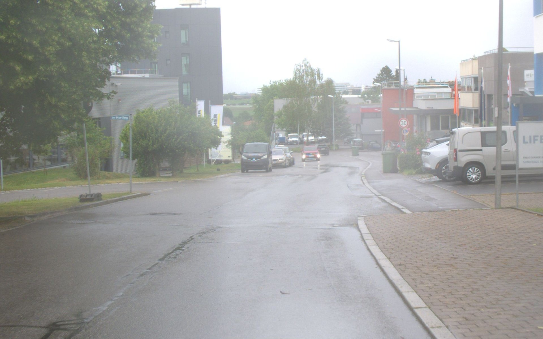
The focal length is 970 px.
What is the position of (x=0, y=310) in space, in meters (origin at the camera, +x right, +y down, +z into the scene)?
(-2.50, 1.34, 9.03)

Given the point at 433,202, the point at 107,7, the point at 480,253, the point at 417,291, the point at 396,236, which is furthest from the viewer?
the point at 433,202

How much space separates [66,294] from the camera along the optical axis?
10097 millimetres

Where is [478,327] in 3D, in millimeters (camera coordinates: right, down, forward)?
(1730, 1332, 8025)

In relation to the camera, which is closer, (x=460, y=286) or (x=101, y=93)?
(x=460, y=286)

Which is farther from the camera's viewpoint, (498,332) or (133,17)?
(133,17)

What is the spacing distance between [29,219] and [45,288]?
388 inches

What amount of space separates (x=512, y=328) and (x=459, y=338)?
1.97 feet

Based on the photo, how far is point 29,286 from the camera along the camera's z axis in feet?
35.1

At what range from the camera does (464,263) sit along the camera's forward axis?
12.2 metres

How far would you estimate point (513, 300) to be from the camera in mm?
9255

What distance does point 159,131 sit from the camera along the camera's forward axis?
4787 cm

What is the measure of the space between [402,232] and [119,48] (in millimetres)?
8031

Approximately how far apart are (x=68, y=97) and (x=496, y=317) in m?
13.0

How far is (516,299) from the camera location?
370 inches

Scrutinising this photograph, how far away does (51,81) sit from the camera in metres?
19.4

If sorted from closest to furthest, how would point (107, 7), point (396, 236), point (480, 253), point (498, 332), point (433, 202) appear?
point (498, 332)
point (480, 253)
point (396, 236)
point (107, 7)
point (433, 202)

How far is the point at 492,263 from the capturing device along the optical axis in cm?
1213

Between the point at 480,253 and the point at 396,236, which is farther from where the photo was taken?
the point at 396,236

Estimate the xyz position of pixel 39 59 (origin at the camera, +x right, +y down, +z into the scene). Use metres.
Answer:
(-4.14, -1.90, 17.40)

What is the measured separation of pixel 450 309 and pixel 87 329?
11.0 feet

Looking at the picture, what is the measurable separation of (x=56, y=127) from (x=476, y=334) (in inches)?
560

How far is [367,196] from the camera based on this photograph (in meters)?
28.9
